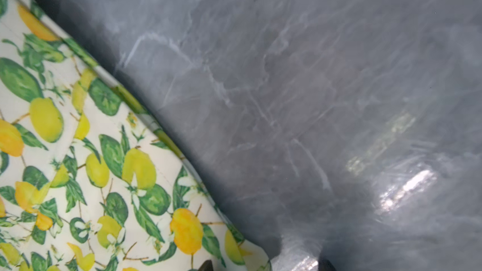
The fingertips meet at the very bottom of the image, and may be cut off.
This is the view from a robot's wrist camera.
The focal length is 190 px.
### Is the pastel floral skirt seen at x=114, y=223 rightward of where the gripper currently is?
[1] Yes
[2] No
2

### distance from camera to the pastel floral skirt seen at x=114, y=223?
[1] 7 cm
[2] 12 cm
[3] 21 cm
2

